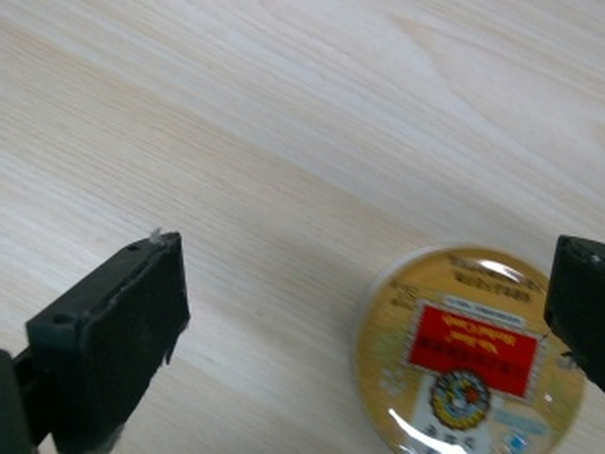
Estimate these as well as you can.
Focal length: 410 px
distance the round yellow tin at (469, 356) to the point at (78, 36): 18.4 cm
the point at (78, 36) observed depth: 16.5 cm
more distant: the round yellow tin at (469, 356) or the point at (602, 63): the point at (602, 63)
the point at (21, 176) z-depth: 16.1 cm
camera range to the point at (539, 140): 14.8 cm
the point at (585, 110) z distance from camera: 14.8 cm
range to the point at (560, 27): 15.2 cm
